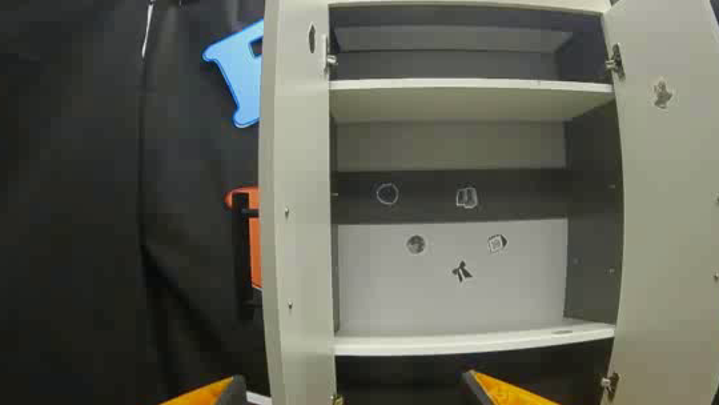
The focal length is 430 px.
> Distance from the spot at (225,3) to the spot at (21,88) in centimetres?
65.4 centimeters
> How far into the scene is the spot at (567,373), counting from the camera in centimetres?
70.1 centimeters
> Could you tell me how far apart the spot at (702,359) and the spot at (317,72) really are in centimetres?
60.4 centimeters
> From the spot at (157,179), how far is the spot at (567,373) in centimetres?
109.2 centimeters
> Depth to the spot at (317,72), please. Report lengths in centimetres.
50.6 centimeters
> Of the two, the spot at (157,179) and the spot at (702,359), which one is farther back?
The spot at (157,179)
